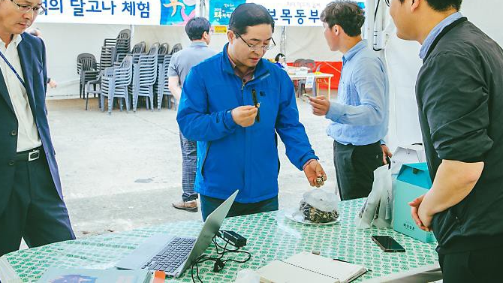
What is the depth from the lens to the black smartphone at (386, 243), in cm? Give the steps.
Edge pixels: (371, 236), (405, 251)
Actual size across the line of sight ≈ 13.9 cm
Size in the image = √((405 − 371)² + (251 − 236)²) = 37 px
Focal length ≈ 500 px
Depth = focal length × actual size ÷ size in the image = 500 × 13.9 ÷ 37 = 187.8 cm
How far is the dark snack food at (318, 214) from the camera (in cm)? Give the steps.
Edge pixels: (299, 208), (338, 218)
Actual size across the line of sight ≈ 16.8 cm
Size in the image = √((338 − 299)² + (218 − 208)²) = 40 px
Depth = focal length × actual size ÷ size in the image = 500 × 16.8 ÷ 40 = 210.0 cm
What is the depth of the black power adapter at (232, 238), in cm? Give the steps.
Edge pixels: (219, 230), (246, 245)
Actual size across the line of sight ≈ 11.3 cm
Size in the image = √((246 − 219)² + (245 − 230)²) = 31 px
Depth = focal length × actual size ÷ size in the image = 500 × 11.3 ÷ 31 = 182.3 cm
